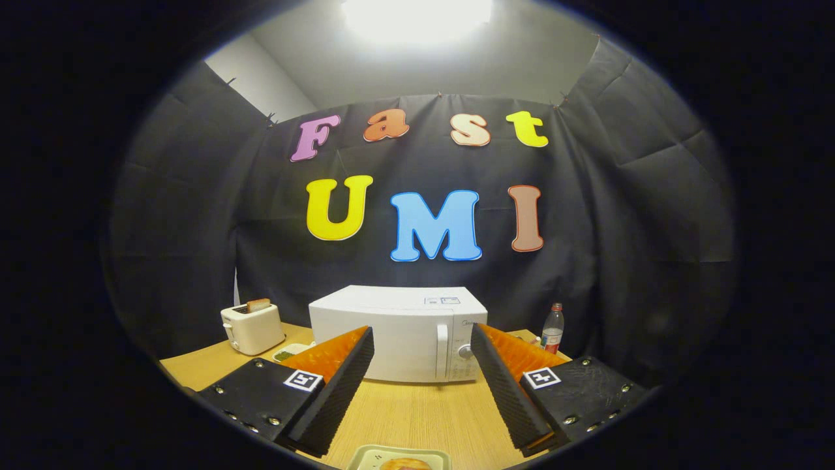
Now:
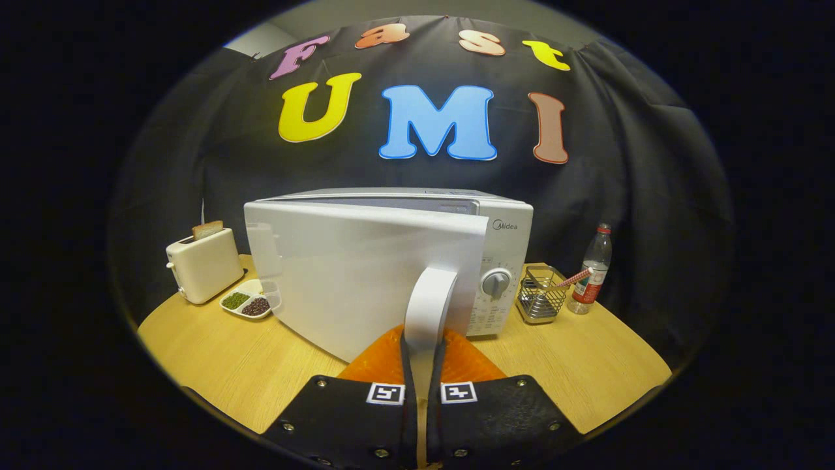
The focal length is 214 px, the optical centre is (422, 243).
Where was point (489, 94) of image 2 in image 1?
[475, 197]
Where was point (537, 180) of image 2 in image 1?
[518, 266]
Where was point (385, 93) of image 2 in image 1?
[393, 200]
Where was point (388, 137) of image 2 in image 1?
[397, 243]
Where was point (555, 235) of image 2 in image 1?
[535, 307]
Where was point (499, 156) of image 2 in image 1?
[483, 254]
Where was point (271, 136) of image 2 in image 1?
[300, 227]
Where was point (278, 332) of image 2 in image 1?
hidden
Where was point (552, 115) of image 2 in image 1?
[529, 206]
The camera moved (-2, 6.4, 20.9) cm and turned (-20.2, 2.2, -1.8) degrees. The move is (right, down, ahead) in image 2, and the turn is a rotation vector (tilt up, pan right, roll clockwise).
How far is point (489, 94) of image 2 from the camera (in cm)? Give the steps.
Same point in image 1: (475, 197)
Lens distortion: too large to triangulate
Depth by eye ≈ 47.9 cm
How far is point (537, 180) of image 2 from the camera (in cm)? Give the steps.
Same point in image 1: (518, 266)
Lens distortion: too large to triangulate
Depth by eye ≈ 55.3 cm
